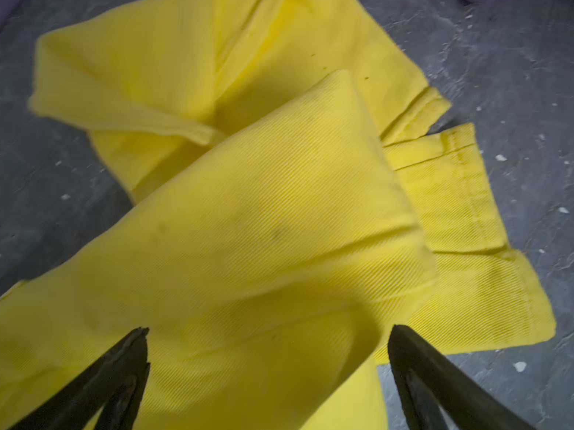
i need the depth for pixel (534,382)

about 19.5 cm

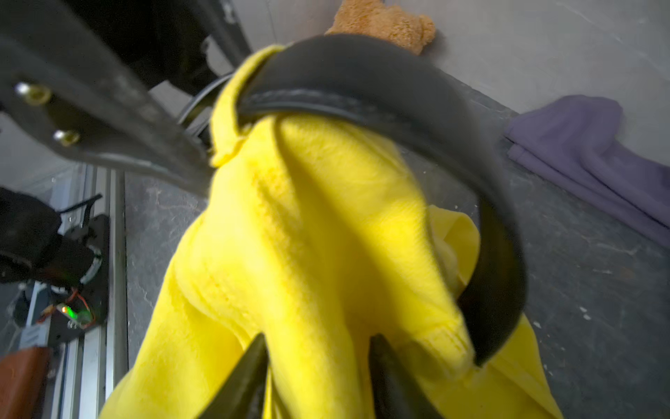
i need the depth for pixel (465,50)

about 47.1 cm

